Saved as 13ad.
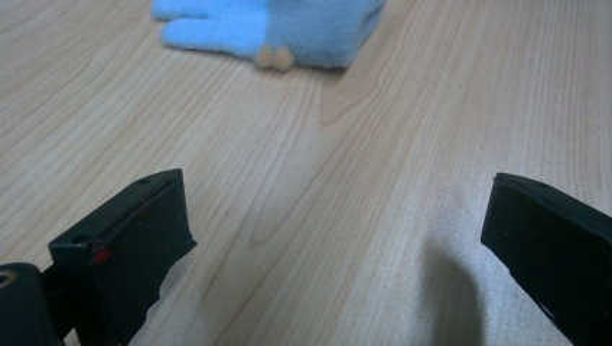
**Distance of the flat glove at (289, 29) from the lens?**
148 mm.

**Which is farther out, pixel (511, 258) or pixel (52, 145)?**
Pixel (52, 145).

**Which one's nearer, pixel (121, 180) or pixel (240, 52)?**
Pixel (121, 180).

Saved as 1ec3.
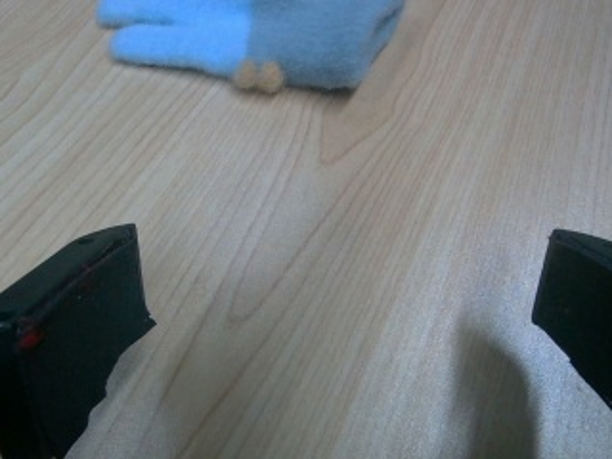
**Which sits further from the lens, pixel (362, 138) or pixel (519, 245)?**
Pixel (362, 138).

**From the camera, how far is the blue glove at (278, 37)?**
149 mm.

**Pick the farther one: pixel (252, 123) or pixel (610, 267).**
Pixel (252, 123).

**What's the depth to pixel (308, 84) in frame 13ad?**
149 mm.

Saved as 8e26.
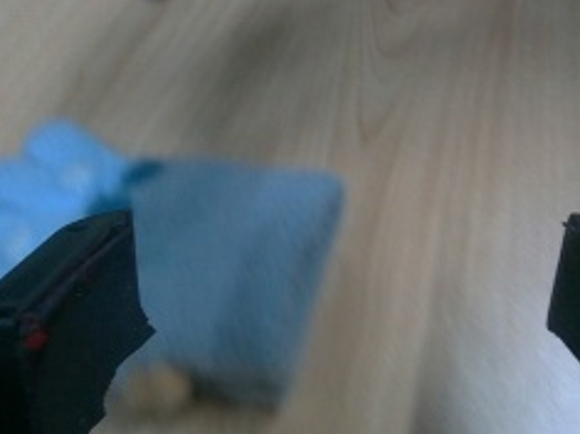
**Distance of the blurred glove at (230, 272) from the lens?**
146 mm.

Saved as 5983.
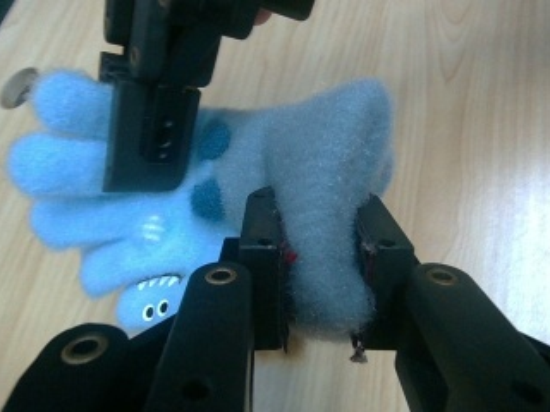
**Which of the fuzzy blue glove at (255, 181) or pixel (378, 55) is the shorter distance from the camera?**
The fuzzy blue glove at (255, 181).

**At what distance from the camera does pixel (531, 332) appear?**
171 mm.

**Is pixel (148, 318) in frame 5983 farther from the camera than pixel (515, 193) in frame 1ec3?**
No.

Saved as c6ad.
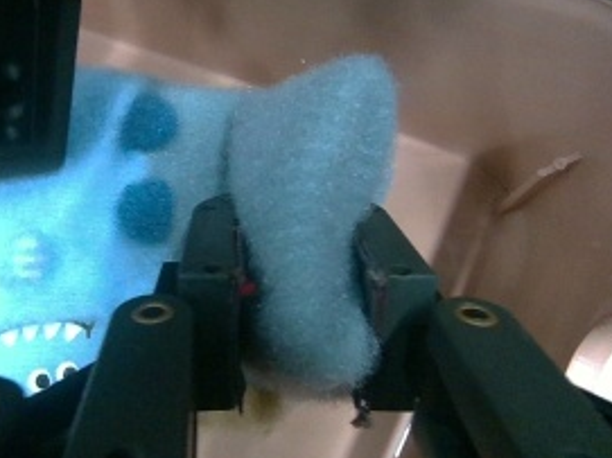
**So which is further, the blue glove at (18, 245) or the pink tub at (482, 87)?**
The pink tub.

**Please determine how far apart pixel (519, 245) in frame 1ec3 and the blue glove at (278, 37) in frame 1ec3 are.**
107 mm.

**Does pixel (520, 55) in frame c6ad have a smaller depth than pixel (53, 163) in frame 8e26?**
Yes.

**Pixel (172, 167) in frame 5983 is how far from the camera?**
109 mm.

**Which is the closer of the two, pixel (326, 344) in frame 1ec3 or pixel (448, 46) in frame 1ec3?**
Pixel (326, 344) in frame 1ec3.

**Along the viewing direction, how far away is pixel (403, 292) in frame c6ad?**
76 mm.

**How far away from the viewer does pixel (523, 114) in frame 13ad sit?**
135 mm.

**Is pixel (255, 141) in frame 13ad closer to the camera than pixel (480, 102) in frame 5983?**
Yes.

